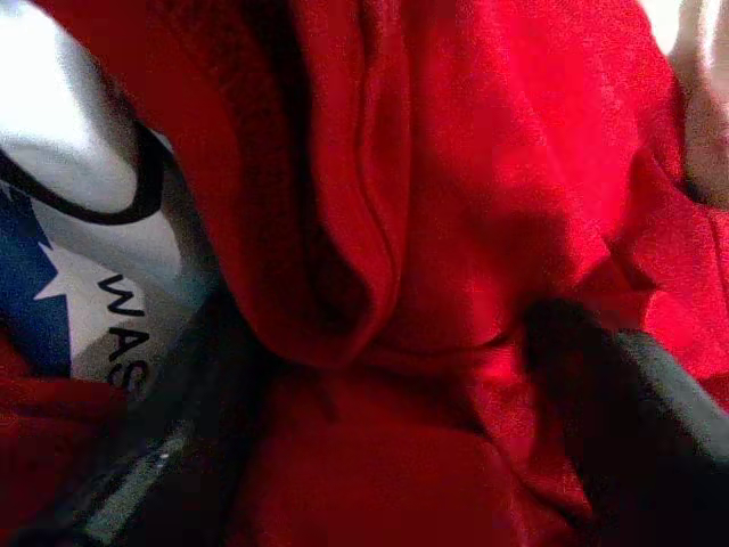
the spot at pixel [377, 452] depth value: 3.1 in
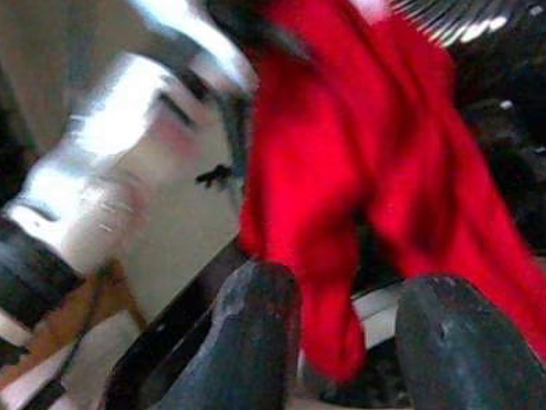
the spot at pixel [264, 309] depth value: 3.1 in
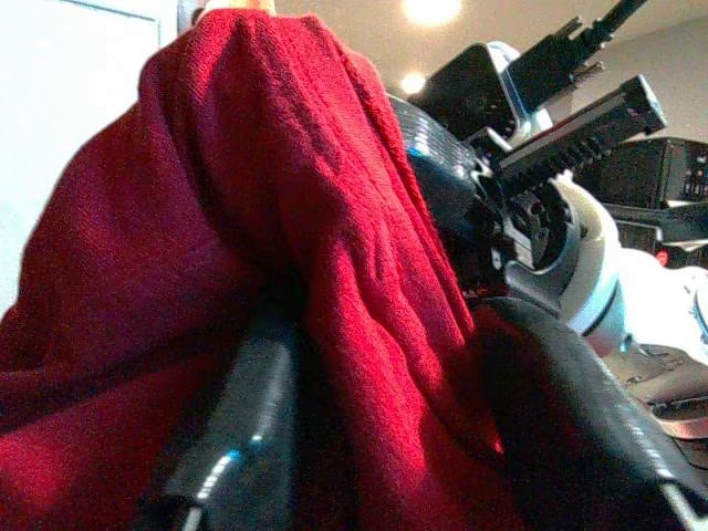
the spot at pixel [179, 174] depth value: 3.2 in
